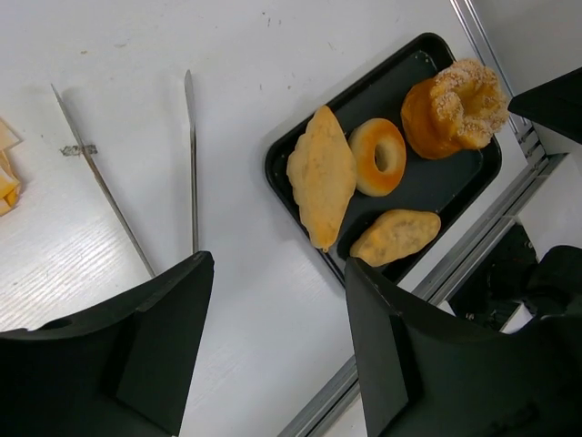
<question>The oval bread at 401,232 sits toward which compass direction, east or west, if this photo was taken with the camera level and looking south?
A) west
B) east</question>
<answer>A</answer>
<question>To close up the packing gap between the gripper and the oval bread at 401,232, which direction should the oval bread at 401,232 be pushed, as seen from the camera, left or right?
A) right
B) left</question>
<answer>B</answer>
